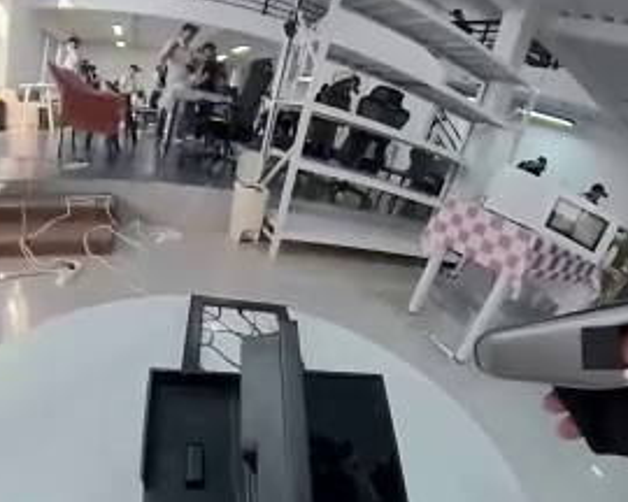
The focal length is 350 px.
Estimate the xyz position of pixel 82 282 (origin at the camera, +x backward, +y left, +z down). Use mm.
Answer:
(-1514, 1110, 93)

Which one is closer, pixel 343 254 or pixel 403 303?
pixel 403 303

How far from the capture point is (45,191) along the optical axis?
2042 millimetres

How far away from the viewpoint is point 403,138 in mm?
2495

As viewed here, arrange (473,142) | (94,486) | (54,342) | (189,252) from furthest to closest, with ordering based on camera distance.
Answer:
(473,142)
(189,252)
(54,342)
(94,486)

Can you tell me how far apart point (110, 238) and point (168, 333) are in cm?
185.8

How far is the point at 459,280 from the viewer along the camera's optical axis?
3405 mm

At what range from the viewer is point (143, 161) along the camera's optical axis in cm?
307.9

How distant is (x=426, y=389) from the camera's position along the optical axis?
13.82 inches

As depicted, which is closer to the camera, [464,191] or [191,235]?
[191,235]

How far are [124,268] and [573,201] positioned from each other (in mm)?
2214

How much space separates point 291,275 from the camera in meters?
2.25

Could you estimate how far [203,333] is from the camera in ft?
1.04

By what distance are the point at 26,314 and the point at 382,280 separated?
224.1cm

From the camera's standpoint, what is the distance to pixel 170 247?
7.001 ft

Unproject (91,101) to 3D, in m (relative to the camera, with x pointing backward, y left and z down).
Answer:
(-2.845, 1.878, -1.438)

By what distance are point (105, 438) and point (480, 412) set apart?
1752 millimetres
